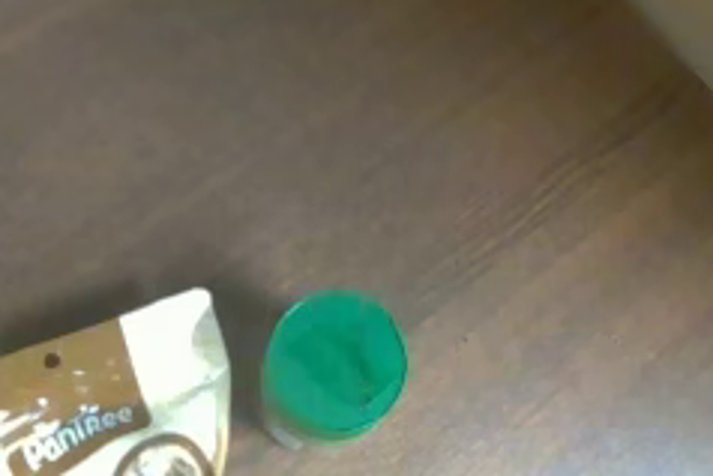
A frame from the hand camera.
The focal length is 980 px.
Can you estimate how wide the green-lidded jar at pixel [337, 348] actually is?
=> Around 6.5 centimetres across.
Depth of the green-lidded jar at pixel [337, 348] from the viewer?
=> Estimated at 45.3 centimetres.
